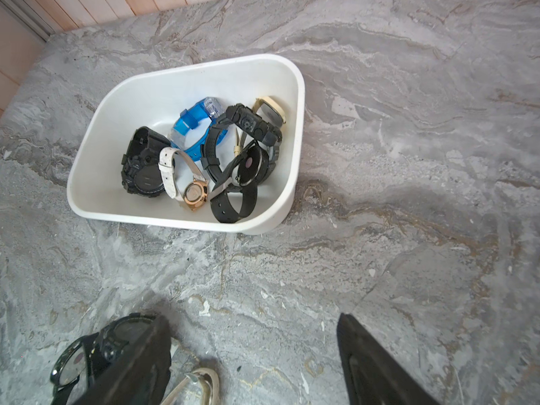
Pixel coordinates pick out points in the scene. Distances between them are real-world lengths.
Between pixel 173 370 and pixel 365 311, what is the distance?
182 millimetres

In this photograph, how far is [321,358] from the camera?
18.8cm

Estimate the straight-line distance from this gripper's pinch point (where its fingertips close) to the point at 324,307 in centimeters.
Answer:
12.0

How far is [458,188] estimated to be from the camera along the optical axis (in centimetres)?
20.5

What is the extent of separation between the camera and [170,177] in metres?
0.206

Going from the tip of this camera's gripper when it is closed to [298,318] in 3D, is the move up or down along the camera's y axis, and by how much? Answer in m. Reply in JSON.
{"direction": "down", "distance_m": 0.045}

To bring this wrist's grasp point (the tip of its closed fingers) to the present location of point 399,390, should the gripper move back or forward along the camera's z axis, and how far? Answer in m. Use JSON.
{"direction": "back", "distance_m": 0.034}

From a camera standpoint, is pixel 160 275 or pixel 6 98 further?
pixel 6 98

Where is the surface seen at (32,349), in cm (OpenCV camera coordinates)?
(-28.2, 16.3, 25.3)

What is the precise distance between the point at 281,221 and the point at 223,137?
11.9 centimetres

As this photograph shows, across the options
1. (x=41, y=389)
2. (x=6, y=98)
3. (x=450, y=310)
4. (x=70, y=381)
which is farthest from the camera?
(x=6, y=98)

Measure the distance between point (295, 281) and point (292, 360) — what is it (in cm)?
5.8

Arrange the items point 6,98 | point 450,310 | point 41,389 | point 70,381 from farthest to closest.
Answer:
point 6,98 > point 41,389 > point 70,381 > point 450,310

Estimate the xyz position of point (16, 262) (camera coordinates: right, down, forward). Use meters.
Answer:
(-0.364, 0.080, 0.302)

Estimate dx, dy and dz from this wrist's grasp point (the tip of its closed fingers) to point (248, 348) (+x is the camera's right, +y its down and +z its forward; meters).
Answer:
(-0.015, 0.071, 0.106)

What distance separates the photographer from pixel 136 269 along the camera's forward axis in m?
0.254

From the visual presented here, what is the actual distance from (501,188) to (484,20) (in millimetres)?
178

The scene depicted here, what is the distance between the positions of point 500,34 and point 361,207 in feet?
0.718

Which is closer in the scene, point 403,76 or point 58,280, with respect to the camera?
point 403,76

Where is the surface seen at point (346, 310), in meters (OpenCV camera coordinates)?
(0.062, 0.084, 0.195)

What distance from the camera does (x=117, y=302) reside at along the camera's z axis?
0.246 meters

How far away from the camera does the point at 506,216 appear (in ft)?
0.626

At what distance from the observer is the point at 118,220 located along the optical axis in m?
0.196

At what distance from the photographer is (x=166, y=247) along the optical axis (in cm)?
25.4

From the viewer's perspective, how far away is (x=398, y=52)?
0.262 m

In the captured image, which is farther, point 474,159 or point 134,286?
point 134,286

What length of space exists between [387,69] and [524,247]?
0.195m
